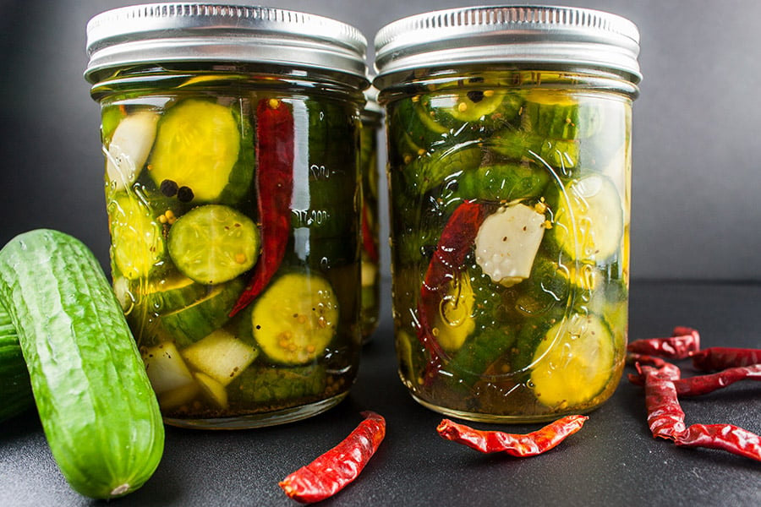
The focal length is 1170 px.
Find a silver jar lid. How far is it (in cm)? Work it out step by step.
Pixel: (509, 40)
Opposite edges: (375, 40), (638, 38)
Span in pixels = sqrt((638 - 375)^2 + (40 - 38)^2) = 263 px
Real span ≈ 8.1 cm
Distance = focal length * real span / span in pixels = 1170 * 8.1 / 263 = 36.0 cm
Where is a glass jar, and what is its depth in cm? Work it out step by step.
Pixel: (234, 203)
Opposite edges: (210, 7), (258, 426)
Span in pixels = sqrt((258 - 210)^2 + (426 - 7)^2) = 422 px
Real span ≈ 13.3 cm
Distance = focal length * real span / span in pixels = 1170 * 13.3 / 422 = 36.9 cm
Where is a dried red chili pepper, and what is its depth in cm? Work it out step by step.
Pixel: (272, 192)
Opposite edges: (245, 307), (279, 100)
Span in pixels = sqrt((279 - 245)^2 + (307 - 100)^2) = 210 px
Real span ≈ 6.6 cm
Distance = focal length * real span / span in pixels = 1170 * 6.6 / 210 = 36.8 cm
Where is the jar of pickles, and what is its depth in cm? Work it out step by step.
Pixel: (510, 205)
Opposite edges: (506, 6), (517, 422)
Span in pixels = sqrt((517 - 506)^2 + (422 - 6)^2) = 416 px
Real span ≈ 13.1 cm
Distance = focal length * real span / span in pixels = 1170 * 13.1 / 416 = 36.8 cm
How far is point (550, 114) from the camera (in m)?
0.358
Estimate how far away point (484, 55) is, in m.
0.354
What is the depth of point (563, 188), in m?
0.361
